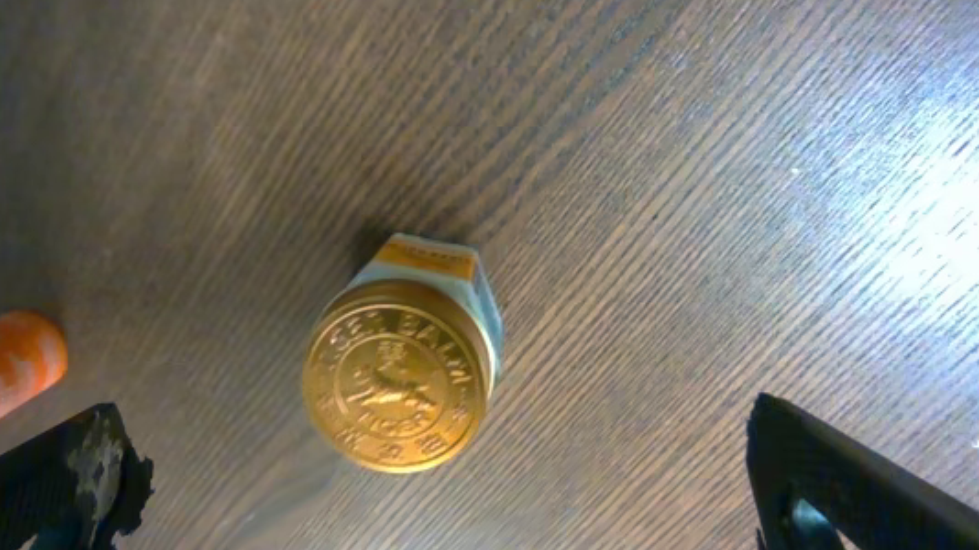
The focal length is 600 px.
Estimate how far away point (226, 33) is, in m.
0.163
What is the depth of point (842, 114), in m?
0.145
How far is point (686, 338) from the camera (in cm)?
16.2
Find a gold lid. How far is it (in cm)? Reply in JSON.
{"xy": [396, 376], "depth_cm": 11.9}
